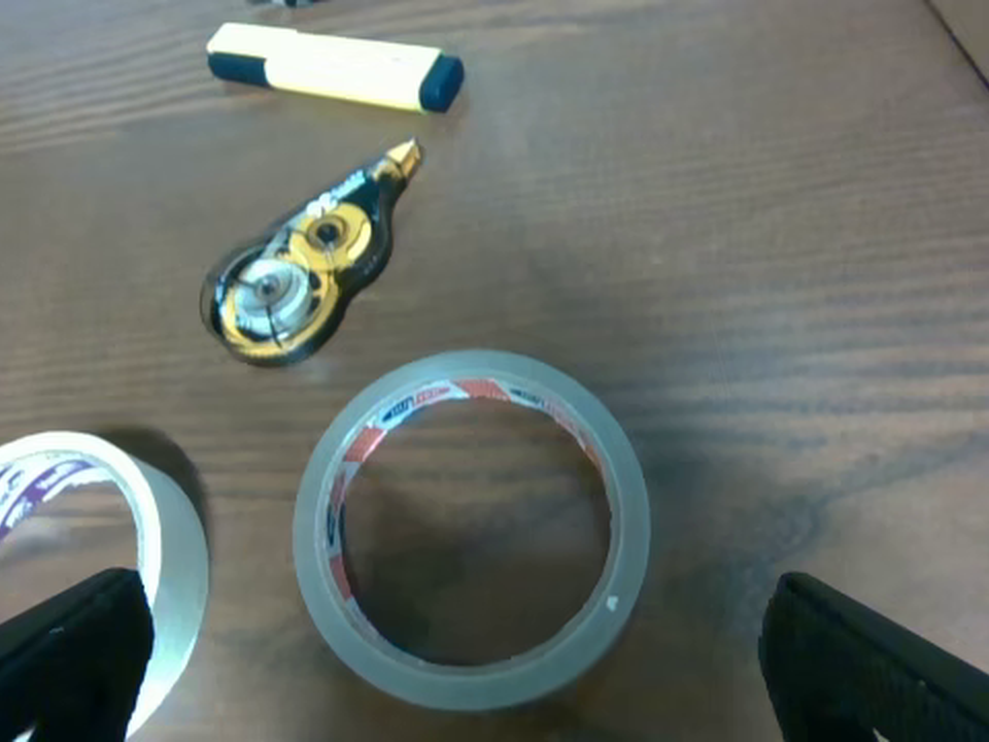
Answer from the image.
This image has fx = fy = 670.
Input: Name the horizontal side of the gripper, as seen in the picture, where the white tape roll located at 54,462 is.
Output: Left
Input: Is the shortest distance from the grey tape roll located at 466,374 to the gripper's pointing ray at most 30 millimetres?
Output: Yes
